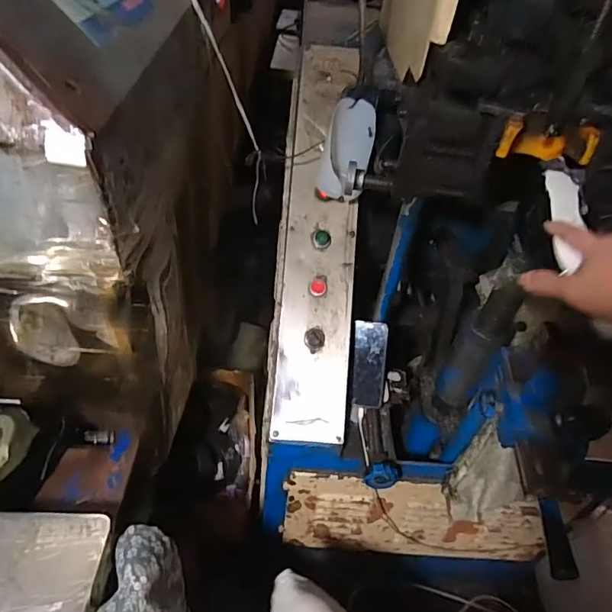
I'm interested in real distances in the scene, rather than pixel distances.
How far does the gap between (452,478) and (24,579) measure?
64.8 cm

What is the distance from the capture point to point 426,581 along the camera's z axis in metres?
1.213

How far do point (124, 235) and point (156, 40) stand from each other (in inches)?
10.50

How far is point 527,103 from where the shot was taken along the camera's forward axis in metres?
0.677

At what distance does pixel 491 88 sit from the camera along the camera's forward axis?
0.590 meters

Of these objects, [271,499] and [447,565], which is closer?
[271,499]

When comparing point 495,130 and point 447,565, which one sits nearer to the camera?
point 495,130

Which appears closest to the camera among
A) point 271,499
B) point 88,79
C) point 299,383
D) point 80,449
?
point 88,79

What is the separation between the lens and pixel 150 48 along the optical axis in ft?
1.826

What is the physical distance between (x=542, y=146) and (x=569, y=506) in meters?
0.683

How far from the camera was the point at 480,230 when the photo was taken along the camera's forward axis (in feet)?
3.460

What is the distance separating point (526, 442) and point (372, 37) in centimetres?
84.1

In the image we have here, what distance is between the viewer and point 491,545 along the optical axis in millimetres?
1052

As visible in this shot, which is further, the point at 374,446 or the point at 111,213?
the point at 374,446

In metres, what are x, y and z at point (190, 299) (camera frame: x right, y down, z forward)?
(-0.191, -0.011, 0.805)

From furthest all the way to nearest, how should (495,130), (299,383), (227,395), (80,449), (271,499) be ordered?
(227,395)
(271,499)
(299,383)
(80,449)
(495,130)

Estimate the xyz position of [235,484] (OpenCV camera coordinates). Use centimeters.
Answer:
(-16.6, 42.2, 115.2)

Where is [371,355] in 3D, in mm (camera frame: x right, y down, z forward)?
(121, 91, 907)

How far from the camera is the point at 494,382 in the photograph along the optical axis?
686 millimetres

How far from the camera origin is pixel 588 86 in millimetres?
672

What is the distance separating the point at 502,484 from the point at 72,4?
2.876 feet

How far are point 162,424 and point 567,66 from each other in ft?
2.339

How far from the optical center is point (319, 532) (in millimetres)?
1017
